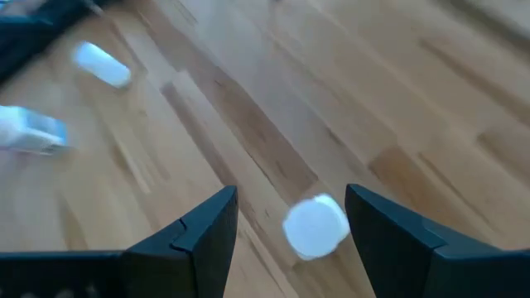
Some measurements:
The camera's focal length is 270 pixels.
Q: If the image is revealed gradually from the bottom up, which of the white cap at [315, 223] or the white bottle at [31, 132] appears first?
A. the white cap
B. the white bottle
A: A
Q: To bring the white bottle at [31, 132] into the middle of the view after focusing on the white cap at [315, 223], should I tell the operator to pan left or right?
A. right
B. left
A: B
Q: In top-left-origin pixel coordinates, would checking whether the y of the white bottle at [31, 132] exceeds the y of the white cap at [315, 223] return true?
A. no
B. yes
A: A
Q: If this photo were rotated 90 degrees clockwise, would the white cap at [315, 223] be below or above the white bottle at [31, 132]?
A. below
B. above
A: A
